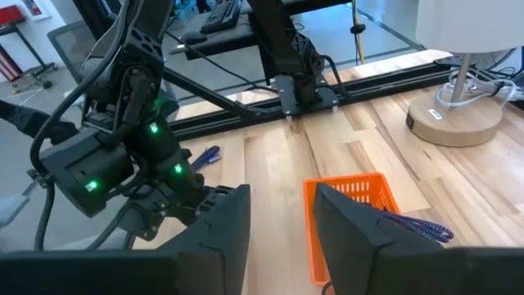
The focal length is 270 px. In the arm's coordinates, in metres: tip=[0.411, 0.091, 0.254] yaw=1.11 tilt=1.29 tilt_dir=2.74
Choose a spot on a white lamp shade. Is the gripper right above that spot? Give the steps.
White lamp shade: pixel (463, 25)
Spot straight below the gripper: below the picture
Error right in the picture ≈ 0.246 m
Error up in the picture ≈ 0.291 m
Picture right, in the arm's axes = (cos(yaw), sin(yaw)) = (cos(1.11), sin(1.11)) = (0.445, 0.896)
Picture up, in the arm's axes = (-sin(yaw), cos(yaw)) = (-0.896, 0.445)
Move = error right * picture right + error up * picture up = 0.246 * (0.445, 0.896) + 0.291 * (-0.896, 0.445) = (-0.151, 0.350) m
Target = tip + move = (0.411, 0.091) + (-0.151, 0.350) = (0.260, 0.441) m
Distance to move = sqrt((-0.151)^2 + 0.350^2) = 0.381 m
Lined up (within 0.02 m)? 0.381 >= 0.02, so no
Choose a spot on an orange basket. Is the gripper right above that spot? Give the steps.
Orange basket: pixel (364, 188)
Spot straight below the gripper: below the picture
Error right in the picture ≈ 0.094 m
Error up in the picture ≈ 0.195 m
Picture right, in the arm's axes = (cos(yaw), sin(yaw)) = (cos(1.11), sin(1.11)) = (0.445, 0.896)
Picture up, in the arm's axes = (-sin(yaw), cos(yaw)) = (-0.896, 0.445)
Move = error right * picture right + error up * picture up = 0.094 * (0.445, 0.896) + 0.195 * (-0.896, 0.445) = (-0.133, 0.171) m
Target = tip + move = (0.411, 0.091) + (-0.133, 0.171) = (0.278, 0.262) m
Distance to move = sqrt((-0.133)^2 + 0.171^2) = 0.217 m
Lined up (within 0.02 m)? 0.217 >= 0.02, so no
